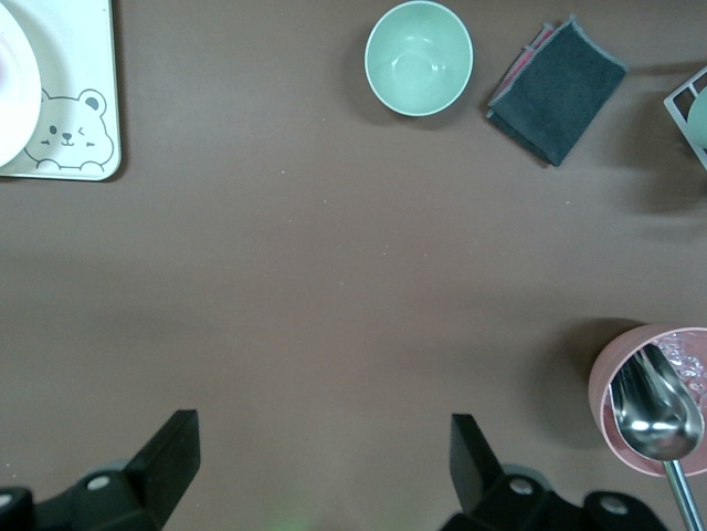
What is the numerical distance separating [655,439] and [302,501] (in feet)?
1.618

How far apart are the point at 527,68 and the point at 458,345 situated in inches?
14.34

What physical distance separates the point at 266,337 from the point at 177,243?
6.89 inches

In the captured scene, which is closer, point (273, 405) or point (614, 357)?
point (614, 357)

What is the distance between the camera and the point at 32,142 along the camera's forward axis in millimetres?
543

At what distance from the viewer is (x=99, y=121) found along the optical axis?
1.760 feet

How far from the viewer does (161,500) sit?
0.121 metres

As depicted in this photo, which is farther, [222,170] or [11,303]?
[11,303]

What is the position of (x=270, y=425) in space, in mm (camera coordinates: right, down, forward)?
(-126, 230, 622)

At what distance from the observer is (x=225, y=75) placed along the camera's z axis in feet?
1.735

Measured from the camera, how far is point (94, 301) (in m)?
0.587

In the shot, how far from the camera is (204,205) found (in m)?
0.560

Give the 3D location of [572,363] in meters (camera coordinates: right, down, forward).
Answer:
(0.305, 0.135, 0.599)

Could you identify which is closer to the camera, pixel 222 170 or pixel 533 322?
pixel 222 170

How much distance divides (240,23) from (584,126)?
1.451 feet

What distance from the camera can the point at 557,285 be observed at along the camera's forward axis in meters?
0.578

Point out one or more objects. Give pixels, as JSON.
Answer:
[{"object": "plate", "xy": [12, 90]}]

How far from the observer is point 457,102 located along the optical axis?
0.533m
